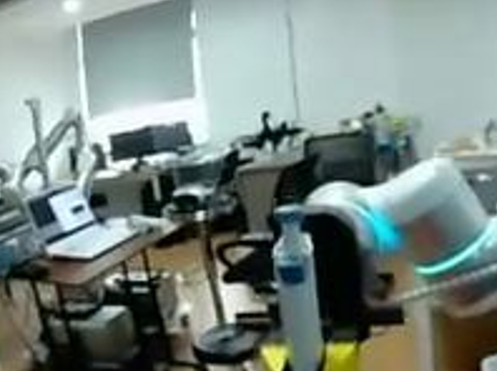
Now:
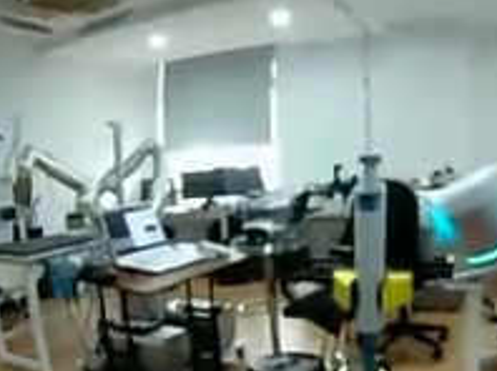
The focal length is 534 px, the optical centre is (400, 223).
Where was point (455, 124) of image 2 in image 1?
[381, 62]
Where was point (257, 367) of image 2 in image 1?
[201, 344]
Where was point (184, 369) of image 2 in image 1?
[130, 349]
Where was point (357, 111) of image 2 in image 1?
[281, 55]
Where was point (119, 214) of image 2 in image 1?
[44, 199]
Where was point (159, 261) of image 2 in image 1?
[89, 246]
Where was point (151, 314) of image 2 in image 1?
[91, 295]
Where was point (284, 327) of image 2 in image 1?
[226, 292]
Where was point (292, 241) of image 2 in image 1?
[224, 204]
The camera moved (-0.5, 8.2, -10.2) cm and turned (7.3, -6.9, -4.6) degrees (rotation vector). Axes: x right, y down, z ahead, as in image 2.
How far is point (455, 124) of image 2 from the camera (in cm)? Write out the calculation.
In image 1: (381, 62)
Lens distortion: too large to triangulate
Estimated depth ≈ 522.5 cm
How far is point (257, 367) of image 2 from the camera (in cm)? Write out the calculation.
In image 1: (201, 344)
Lens distortion: too large to triangulate
Estimated depth ≈ 200.5 cm
